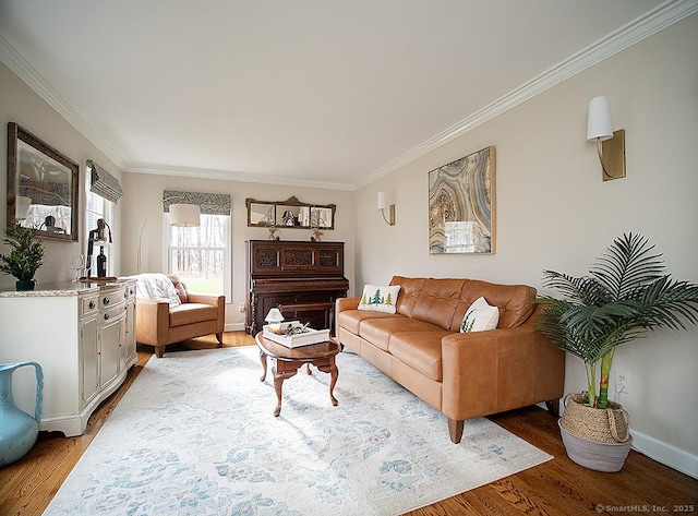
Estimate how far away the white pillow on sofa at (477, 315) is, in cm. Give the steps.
Opposite edges: (462, 319), (499, 318)
Real size ≈ 26.7 cm
Size in pixels = √((499 − 462)² + (319 − 318)²) = 37 px
Focal length ≈ 340 px
Depth = focal length × real size ÷ size in pixels = 340 × 26.7 ÷ 37 = 245.4 cm
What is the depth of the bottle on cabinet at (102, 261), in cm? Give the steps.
Opposite edges: (101, 245), (101, 277)
Real size ≈ 30.1 cm
Size in pixels = 277 − 245 = 32 px
Depth = focal length × real size ÷ size in pixels = 340 × 30.1 ÷ 32 = 319.8 cm
